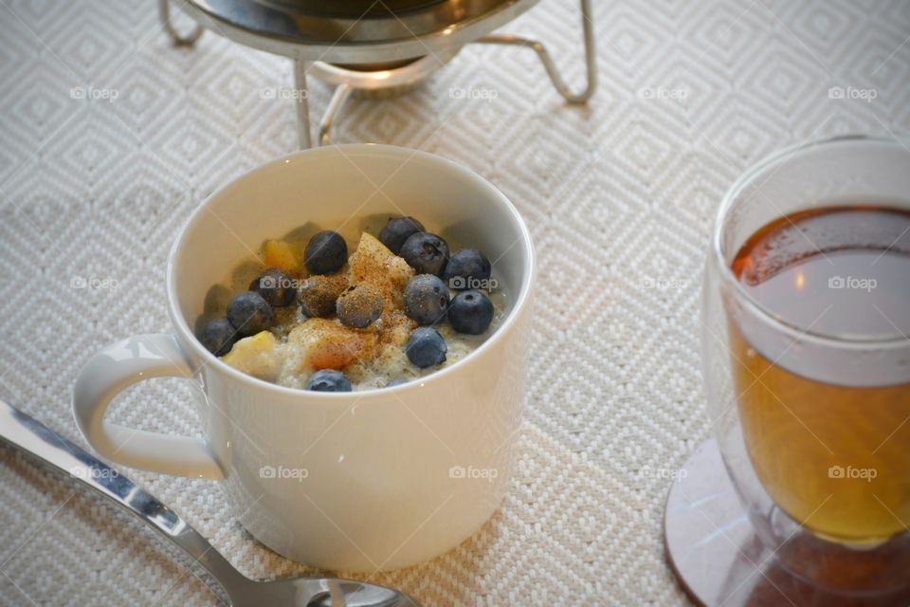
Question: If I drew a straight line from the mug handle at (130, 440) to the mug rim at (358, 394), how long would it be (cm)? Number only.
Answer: 7.9

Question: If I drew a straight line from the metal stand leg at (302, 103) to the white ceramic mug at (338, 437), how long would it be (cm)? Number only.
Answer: 18.8

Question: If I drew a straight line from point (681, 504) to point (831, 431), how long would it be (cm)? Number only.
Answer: 7.9

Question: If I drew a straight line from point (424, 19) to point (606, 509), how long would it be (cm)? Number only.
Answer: 17.2

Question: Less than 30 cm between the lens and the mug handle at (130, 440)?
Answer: No

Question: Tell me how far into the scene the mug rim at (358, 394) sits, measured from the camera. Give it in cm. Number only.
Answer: 43.2

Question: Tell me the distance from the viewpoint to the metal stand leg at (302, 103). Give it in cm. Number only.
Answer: 59.8

